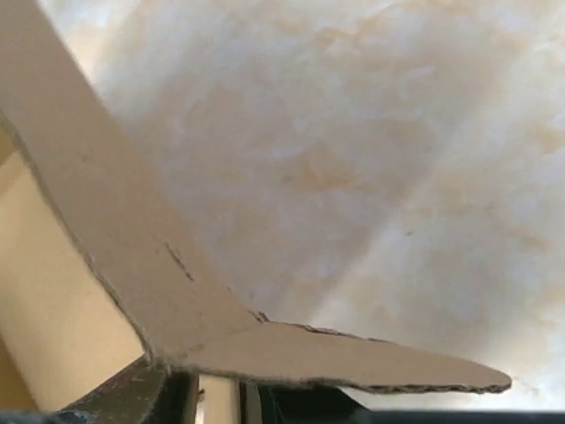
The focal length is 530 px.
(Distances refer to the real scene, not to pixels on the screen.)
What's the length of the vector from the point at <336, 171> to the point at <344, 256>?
5.5cm
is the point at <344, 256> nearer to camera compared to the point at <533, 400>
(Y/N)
N
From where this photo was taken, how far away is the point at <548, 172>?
31.0cm
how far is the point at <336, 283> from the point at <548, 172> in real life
13.5cm
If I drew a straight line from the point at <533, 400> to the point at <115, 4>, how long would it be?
40.7cm
